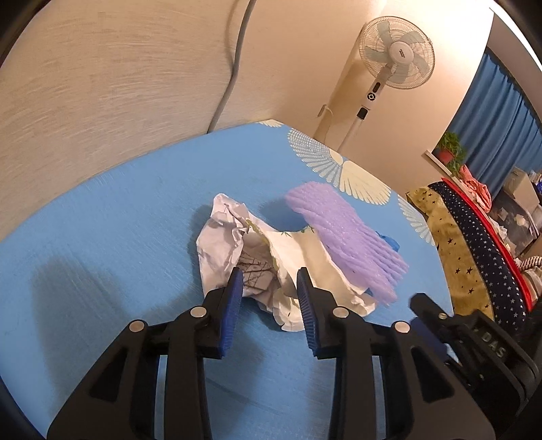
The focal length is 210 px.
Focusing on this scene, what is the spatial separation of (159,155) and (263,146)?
17.4cm

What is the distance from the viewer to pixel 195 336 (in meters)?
0.065

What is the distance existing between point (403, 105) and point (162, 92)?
1413mm

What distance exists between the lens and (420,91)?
88.3 centimetres

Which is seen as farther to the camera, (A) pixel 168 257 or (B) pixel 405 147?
(B) pixel 405 147

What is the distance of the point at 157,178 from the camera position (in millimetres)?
177

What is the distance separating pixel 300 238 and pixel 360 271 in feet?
0.197

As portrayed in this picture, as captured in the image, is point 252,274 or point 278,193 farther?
point 278,193

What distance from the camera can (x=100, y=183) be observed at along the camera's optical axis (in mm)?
140

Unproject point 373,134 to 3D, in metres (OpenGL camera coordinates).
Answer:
(0.678, 0.579, -1.187)

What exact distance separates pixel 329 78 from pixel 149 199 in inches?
35.88

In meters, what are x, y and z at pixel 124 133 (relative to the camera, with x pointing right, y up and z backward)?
(-0.135, 0.081, -0.146)

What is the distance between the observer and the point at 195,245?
15.2 cm

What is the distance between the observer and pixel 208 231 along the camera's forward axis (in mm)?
151

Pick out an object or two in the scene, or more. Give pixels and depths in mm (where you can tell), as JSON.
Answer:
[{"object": "standing fan", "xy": [393, 54]}, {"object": "purple foam net", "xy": [345, 237]}, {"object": "blue wrapper", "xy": [389, 242]}, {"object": "grey cable", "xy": [235, 68]}, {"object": "blue table", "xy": [118, 237], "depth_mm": 124}, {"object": "crumpled white paper", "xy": [236, 244], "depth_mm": 141}]

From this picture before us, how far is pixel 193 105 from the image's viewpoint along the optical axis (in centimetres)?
21.0

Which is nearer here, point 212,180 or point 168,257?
point 168,257

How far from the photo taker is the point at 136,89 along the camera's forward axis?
126 millimetres
